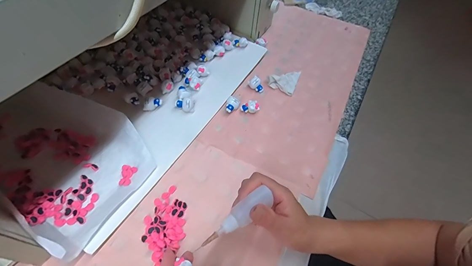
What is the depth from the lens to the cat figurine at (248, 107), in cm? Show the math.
Opposite edges: (240, 107), (259, 107)
Actual size parallel to the image plane ≈ 3.9 cm
Apparent size = 259 - 240 = 19 px
Focal length ≈ 240 px
Depth = focal length · actual size / apparent size = 240 · 3.9 / 19 = 49.3 cm
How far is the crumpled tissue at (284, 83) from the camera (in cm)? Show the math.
Opposite edges: (268, 79), (298, 79)
Actual size parallel to the image plane ≈ 6.6 cm
Apparent size = 298 - 268 = 30 px
Depth = focal length · actual size / apparent size = 240 · 6.6 / 30 = 52.8 cm
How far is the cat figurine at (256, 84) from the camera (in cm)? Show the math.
Opposite edges: (251, 79), (262, 91)
Actual size parallel to the image plane ≈ 3.6 cm
Apparent size = √((262 - 251)² + (91 - 79)²) = 16 px
Depth = focal length · actual size / apparent size = 240 · 3.6 / 16 = 54.0 cm
